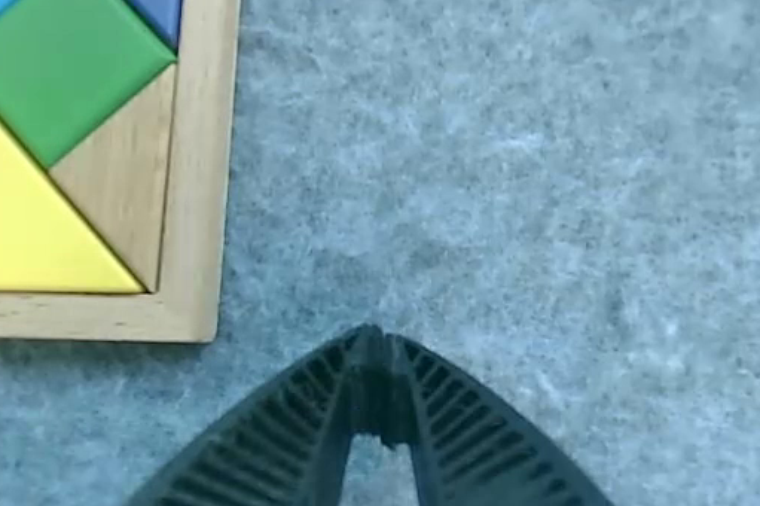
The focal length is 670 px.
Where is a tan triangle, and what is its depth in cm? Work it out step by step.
Pixel: (112, 176)
Edges: (53, 168), (165, 178)
Apparent size = sqrt((165 - 53)^2 + (178 - 168)^2) = 112 px
Actual size ≈ 2.3 cm
Depth = focal length * actual size / apparent size = 670 * 2.3 / 112 = 13.8 cm
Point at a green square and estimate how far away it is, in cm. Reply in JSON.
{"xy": [69, 55], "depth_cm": 14.2}
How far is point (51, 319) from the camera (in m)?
0.134
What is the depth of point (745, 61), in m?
0.144
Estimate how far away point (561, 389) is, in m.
0.135
